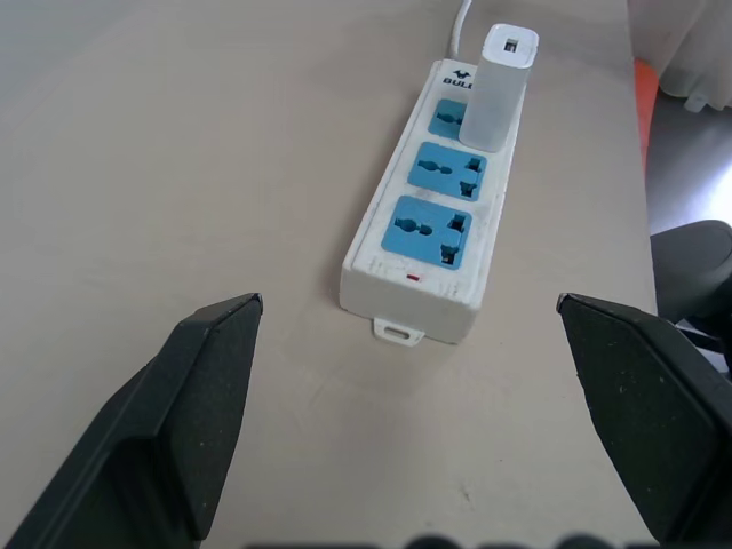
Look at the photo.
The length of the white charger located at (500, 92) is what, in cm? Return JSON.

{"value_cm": 5.7}

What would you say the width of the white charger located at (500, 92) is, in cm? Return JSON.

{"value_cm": 2.3}

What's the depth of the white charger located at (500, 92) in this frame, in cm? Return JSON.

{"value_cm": 20.2}

